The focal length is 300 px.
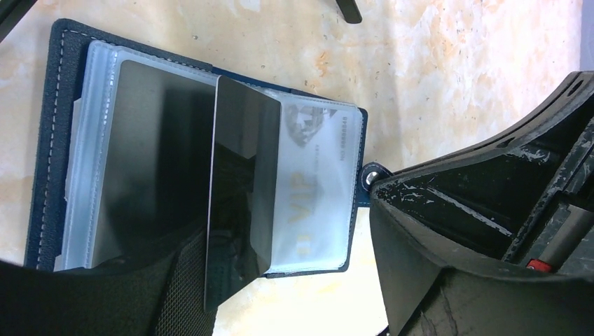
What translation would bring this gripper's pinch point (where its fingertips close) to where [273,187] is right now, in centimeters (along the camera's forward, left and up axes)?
(0.2, 1.4, 0.9)

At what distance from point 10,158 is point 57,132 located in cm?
1.9

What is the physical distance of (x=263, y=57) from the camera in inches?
6.26

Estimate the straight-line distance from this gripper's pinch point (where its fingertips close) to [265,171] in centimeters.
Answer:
2.6

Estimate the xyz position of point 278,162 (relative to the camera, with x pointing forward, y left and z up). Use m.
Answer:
(0.154, 0.012, 0.003)

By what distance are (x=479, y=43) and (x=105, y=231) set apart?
13.03 inches

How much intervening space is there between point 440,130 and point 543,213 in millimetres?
138

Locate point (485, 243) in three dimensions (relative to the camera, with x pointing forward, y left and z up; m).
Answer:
(0.154, -0.094, -0.039)

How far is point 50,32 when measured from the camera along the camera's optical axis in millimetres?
109

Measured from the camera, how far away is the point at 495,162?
0.482ft

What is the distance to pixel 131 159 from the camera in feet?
0.36

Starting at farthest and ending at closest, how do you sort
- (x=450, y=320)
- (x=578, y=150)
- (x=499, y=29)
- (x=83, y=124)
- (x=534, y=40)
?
(x=534, y=40)
(x=499, y=29)
(x=578, y=150)
(x=83, y=124)
(x=450, y=320)

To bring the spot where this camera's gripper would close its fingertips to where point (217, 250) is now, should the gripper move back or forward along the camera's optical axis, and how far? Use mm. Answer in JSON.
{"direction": "back", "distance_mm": 36}

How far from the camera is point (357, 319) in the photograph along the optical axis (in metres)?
0.22

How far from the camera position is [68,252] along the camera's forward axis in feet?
0.34

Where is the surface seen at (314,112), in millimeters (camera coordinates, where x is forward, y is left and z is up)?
(162, -7, 30)

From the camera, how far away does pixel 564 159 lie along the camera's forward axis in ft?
0.42

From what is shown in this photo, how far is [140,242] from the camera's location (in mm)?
114

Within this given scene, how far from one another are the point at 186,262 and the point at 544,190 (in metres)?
0.15

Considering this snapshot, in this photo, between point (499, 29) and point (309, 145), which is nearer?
point (309, 145)

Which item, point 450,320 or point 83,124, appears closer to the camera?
point 450,320

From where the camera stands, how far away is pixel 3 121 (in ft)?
0.34

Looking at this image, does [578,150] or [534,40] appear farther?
[534,40]

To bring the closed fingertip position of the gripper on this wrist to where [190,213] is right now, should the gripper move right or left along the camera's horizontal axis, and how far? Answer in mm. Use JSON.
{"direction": "left", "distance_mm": 47}

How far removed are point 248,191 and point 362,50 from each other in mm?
129

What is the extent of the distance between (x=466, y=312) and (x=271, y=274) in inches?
4.75

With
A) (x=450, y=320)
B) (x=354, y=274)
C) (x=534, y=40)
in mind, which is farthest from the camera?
(x=534, y=40)
